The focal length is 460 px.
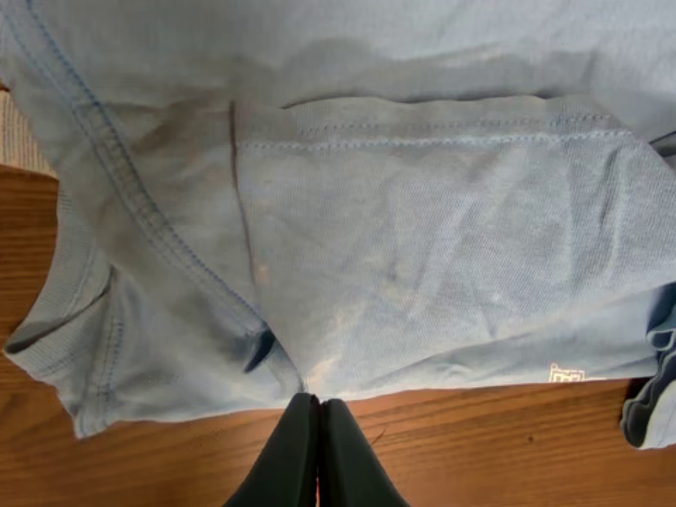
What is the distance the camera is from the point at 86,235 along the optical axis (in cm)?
17.4

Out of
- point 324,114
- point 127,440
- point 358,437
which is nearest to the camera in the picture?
point 358,437

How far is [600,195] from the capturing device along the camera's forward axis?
0.157m

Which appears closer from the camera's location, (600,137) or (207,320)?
(600,137)

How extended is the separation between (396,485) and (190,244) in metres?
0.202

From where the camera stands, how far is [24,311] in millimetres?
186

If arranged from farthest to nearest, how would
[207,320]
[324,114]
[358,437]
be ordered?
[207,320]
[324,114]
[358,437]

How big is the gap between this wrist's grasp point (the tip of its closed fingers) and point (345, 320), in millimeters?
80

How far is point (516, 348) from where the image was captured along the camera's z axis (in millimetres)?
217

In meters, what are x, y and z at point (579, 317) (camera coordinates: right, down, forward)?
(0.112, 0.030, 0.216)

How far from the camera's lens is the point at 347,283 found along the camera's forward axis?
167 millimetres

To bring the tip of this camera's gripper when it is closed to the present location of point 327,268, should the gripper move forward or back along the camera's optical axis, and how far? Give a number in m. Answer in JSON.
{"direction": "forward", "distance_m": 0.070}

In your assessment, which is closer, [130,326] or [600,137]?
[600,137]

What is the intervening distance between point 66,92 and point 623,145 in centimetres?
18.2

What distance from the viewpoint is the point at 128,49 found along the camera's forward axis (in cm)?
14.4

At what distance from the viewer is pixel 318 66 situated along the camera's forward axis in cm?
15.6

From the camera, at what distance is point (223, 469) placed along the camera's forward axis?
0.248 m

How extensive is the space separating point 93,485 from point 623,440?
1.016ft

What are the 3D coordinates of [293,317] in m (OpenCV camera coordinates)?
(-0.017, 0.024, 0.174)

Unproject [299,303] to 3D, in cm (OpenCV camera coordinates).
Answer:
(-1.5, 1.9, 17.1)

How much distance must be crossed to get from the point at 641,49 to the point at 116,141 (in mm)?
187

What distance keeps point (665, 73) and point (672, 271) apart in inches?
2.84

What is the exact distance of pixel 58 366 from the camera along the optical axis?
0.646 feet

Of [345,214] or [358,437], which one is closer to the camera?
[358,437]

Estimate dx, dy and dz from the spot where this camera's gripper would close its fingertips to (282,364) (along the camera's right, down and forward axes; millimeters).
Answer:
(-20, 14, 102)

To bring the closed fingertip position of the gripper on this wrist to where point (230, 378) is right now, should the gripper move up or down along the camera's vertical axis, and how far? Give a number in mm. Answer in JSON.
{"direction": "down", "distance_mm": 22}

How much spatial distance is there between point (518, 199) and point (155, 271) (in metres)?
0.132
